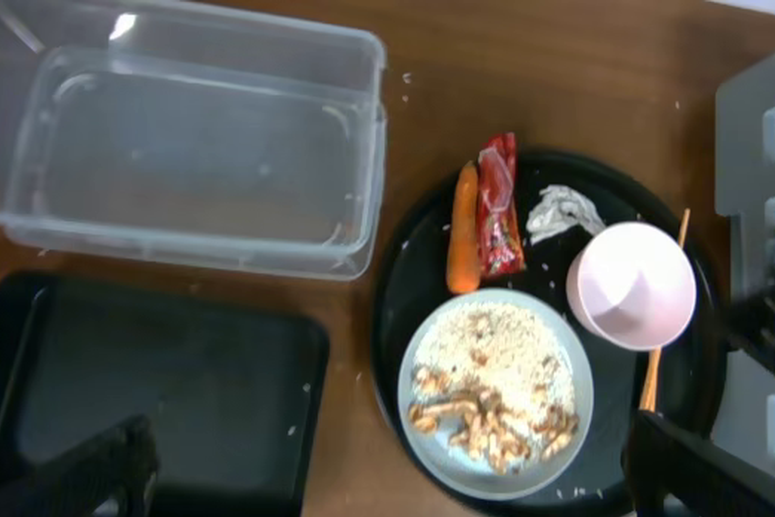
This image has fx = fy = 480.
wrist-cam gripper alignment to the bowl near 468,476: Right: 2.6 inches / down: 11.2 inches
